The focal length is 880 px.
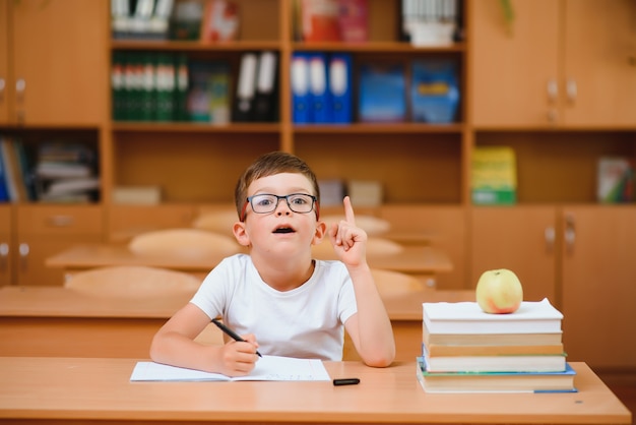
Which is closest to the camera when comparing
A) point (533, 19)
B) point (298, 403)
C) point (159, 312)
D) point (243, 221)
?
point (298, 403)

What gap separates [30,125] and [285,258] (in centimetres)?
332

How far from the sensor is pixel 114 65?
486 cm

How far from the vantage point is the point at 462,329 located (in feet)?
5.15

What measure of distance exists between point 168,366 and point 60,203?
3.36 metres

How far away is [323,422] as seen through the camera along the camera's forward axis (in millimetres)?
1478

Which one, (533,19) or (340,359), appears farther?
(533,19)

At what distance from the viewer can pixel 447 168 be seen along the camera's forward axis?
5.26 m

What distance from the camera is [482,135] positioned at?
17.2 feet

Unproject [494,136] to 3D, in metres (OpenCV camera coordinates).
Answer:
(1.05, -0.45, 5.23)

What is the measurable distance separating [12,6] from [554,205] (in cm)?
314

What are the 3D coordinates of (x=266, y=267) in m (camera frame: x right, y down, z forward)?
(-0.12, 0.13, 2.00)

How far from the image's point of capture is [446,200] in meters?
5.26

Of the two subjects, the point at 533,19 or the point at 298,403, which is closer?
the point at 298,403

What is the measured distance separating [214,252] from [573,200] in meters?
2.50

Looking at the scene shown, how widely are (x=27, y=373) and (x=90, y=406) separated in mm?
279

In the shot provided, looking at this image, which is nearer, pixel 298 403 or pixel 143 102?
pixel 298 403

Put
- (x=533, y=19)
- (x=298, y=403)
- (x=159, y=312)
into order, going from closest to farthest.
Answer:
1. (x=298, y=403)
2. (x=159, y=312)
3. (x=533, y=19)

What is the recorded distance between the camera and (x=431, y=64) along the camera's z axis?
5027 millimetres

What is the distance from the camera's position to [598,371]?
473 centimetres

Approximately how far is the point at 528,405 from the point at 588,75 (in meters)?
3.55

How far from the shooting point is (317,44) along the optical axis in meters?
4.79

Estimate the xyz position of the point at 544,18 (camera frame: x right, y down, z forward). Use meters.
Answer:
(1.20, -1.03, 4.69)
